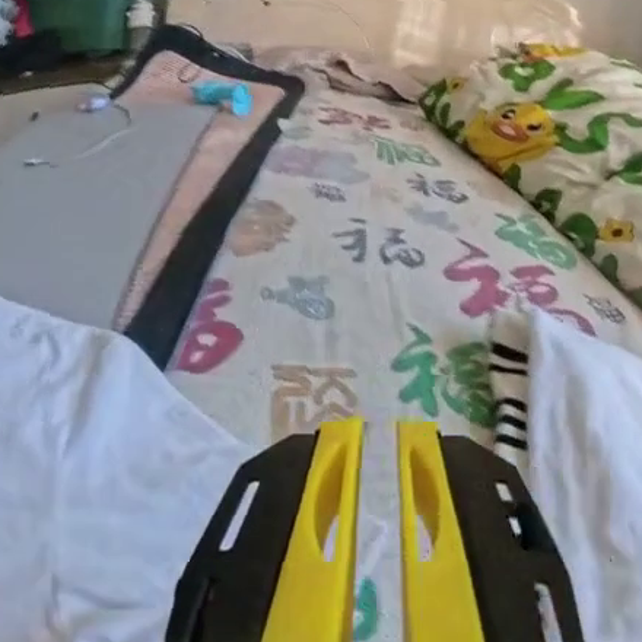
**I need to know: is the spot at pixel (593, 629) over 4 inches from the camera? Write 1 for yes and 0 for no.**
1

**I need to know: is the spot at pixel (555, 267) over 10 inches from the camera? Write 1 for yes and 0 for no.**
1

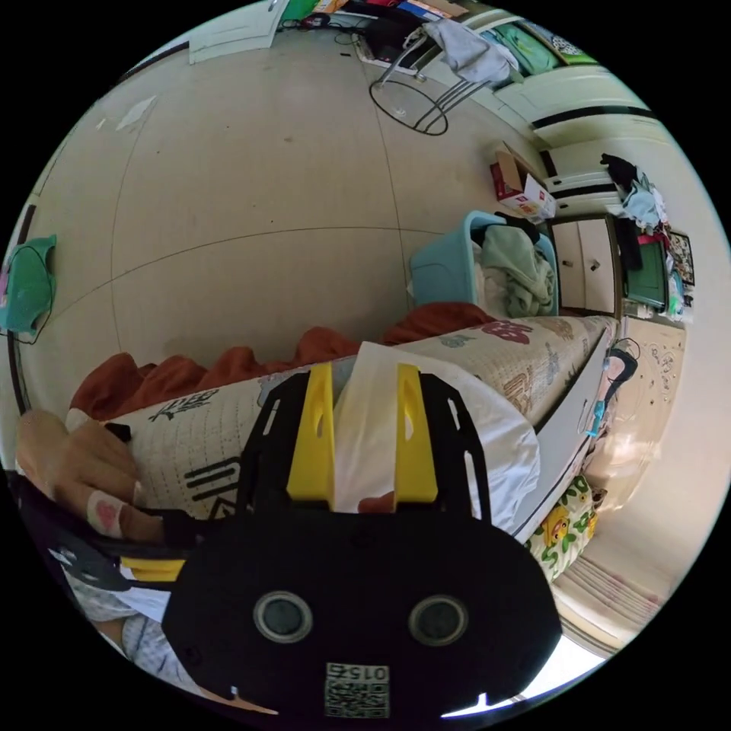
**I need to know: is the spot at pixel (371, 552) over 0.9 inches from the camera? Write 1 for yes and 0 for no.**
1

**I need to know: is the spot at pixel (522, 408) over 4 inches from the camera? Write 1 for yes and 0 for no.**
1

